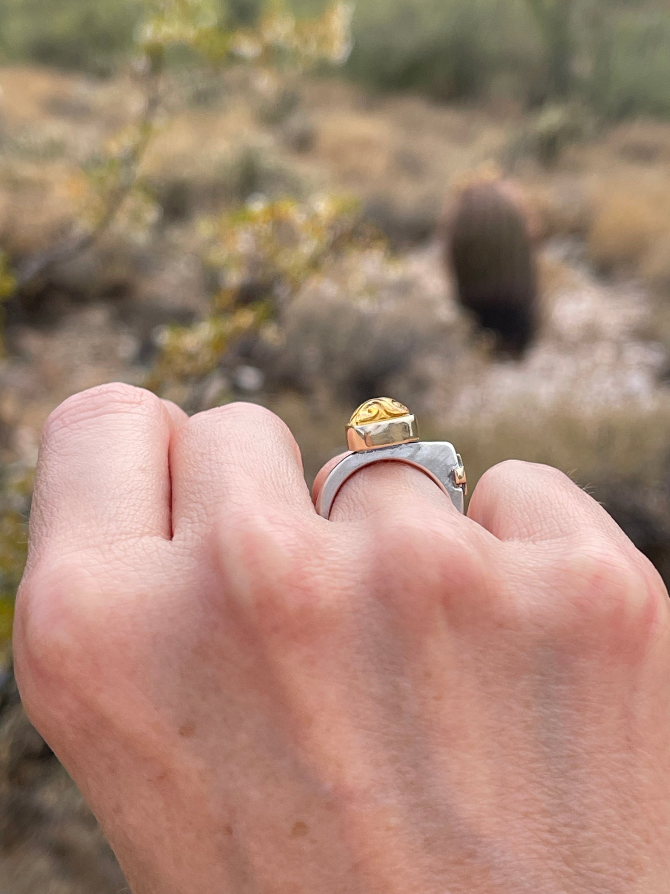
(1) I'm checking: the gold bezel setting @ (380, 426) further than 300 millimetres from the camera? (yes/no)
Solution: no
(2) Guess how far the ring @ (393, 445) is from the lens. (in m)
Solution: 0.140 metres
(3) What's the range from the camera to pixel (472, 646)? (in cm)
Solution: 12.7 centimetres
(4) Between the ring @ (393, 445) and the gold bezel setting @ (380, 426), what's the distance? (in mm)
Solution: 3 millimetres
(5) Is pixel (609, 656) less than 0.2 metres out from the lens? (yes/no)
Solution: yes
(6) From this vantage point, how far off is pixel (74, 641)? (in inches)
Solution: 4.9 inches
